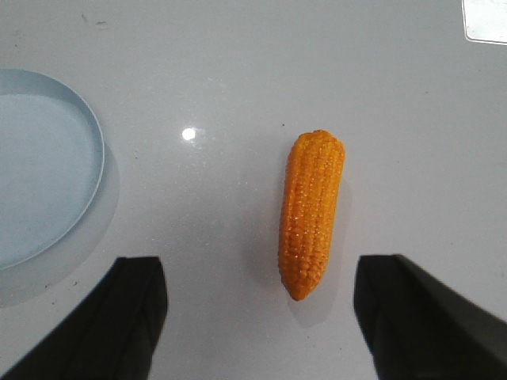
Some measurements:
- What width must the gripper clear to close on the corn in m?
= 0.041
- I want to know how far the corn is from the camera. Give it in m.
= 0.293
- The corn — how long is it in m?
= 0.136
